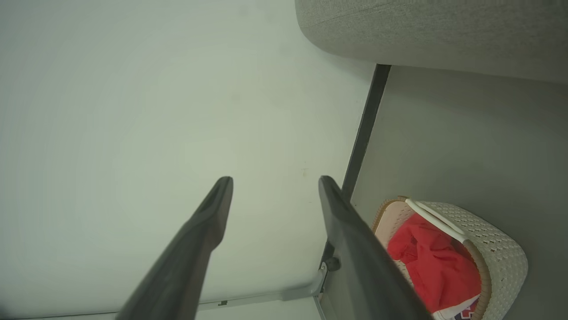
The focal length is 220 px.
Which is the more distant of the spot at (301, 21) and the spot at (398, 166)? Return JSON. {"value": "spot at (398, 166)"}
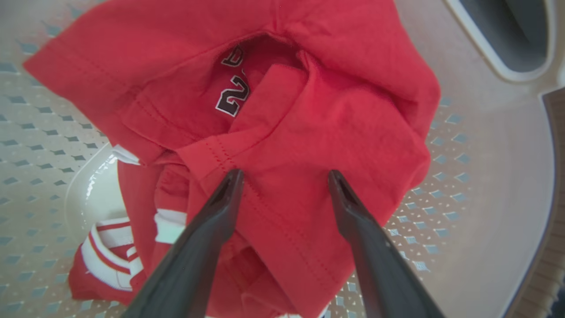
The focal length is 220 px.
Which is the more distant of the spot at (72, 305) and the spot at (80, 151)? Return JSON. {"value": "spot at (80, 151)"}
